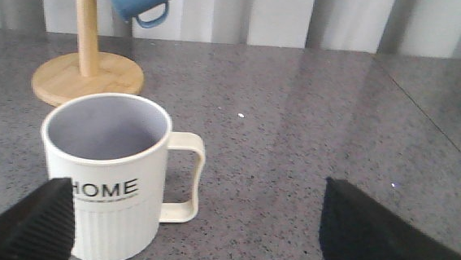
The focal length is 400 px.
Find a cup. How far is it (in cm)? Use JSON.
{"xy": [109, 140], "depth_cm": 31.7}
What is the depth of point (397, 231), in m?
0.09
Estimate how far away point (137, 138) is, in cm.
31.4
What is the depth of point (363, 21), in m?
0.63
